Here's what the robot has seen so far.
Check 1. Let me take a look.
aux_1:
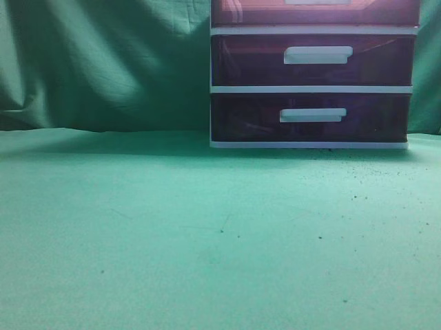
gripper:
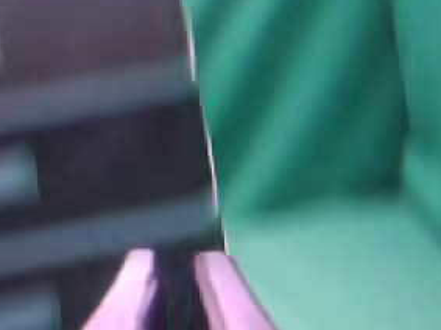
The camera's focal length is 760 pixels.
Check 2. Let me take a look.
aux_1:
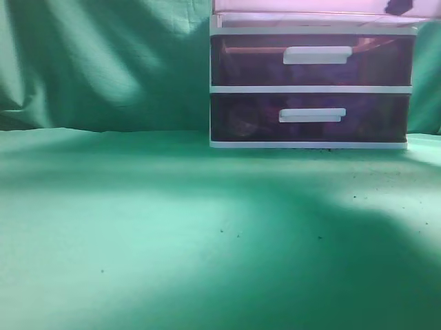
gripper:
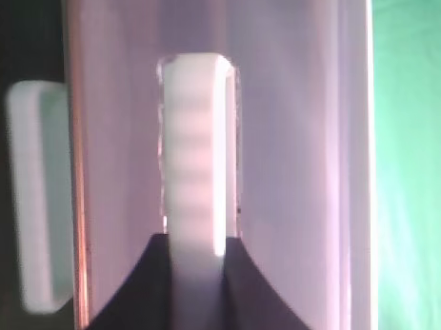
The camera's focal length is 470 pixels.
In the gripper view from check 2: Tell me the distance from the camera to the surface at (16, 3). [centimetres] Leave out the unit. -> 21.4
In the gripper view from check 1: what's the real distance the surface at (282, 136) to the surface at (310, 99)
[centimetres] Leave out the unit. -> 4.5
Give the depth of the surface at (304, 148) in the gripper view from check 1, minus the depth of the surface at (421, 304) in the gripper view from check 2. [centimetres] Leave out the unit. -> 32.0
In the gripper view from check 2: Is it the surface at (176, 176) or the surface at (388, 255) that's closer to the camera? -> surface at (176, 176)
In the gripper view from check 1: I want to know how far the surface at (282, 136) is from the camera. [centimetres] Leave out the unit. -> 73.1
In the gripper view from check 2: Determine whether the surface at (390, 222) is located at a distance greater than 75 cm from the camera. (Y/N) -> N
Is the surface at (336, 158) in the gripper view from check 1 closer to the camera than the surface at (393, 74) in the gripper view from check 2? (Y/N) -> N
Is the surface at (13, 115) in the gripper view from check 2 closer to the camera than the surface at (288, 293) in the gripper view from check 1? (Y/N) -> Y
